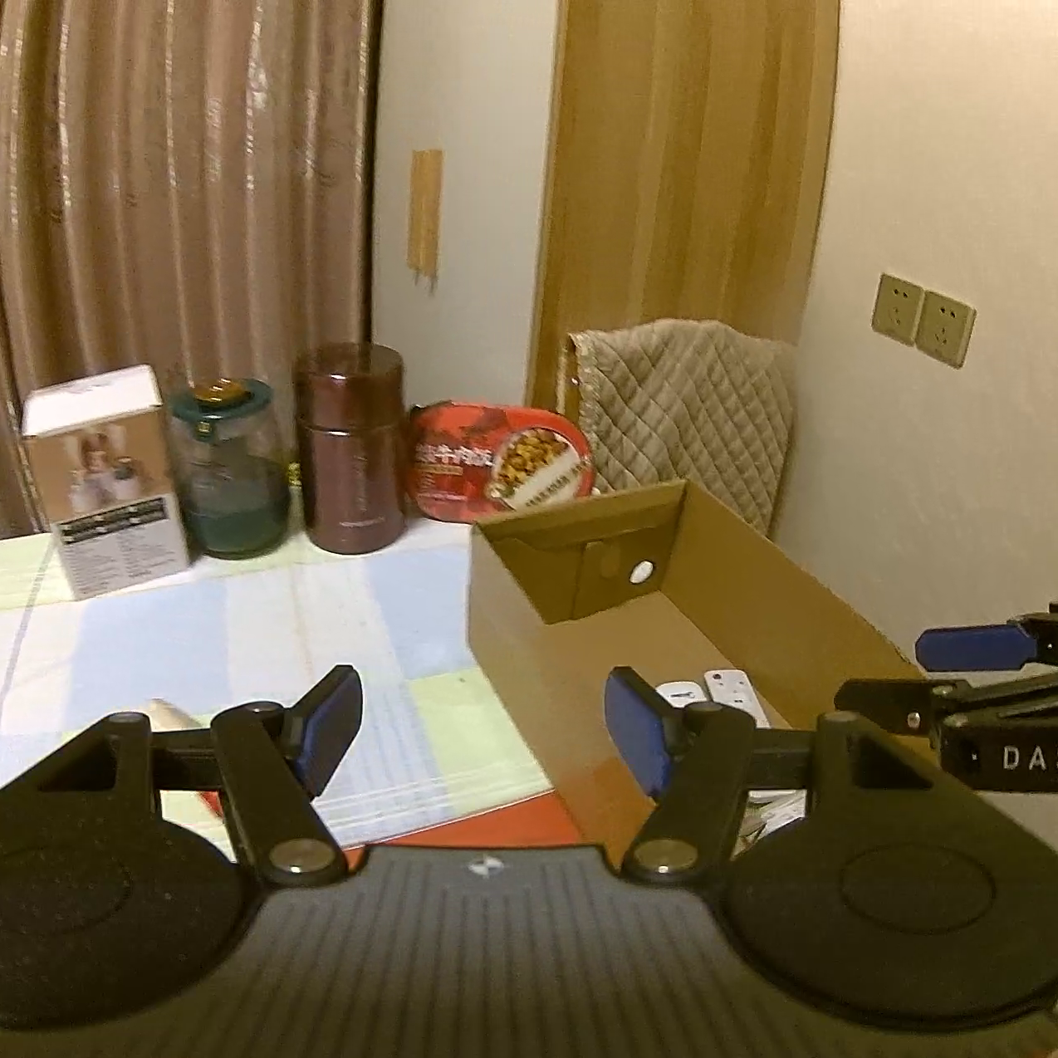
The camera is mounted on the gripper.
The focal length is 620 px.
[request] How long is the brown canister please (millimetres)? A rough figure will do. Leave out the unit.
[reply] 213
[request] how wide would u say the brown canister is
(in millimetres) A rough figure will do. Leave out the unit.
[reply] 99
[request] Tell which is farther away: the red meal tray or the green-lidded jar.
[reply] red meal tray
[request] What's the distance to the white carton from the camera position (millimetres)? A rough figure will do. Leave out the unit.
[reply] 487
